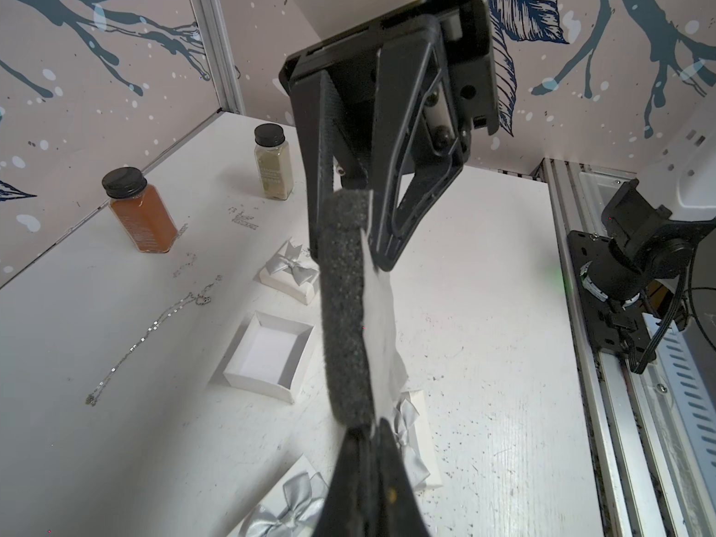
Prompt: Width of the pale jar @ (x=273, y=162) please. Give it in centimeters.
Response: 5.1 centimeters

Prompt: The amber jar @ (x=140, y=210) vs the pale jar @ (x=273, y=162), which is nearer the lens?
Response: the amber jar

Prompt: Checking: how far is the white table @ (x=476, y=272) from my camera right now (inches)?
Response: 17.6 inches

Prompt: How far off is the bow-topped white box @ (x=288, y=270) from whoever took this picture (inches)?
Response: 15.9 inches

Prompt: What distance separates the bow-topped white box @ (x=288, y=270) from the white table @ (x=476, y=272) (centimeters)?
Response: 26.6 centimeters

